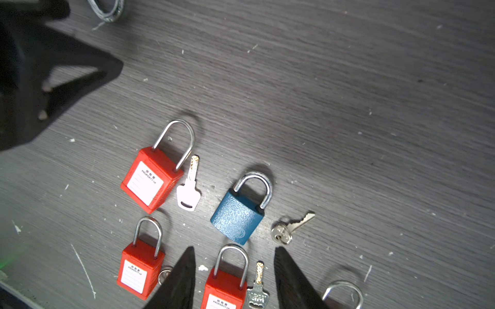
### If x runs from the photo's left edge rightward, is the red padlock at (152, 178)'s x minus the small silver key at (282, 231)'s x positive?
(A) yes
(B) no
B

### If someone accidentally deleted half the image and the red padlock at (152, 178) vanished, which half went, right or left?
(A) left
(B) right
A

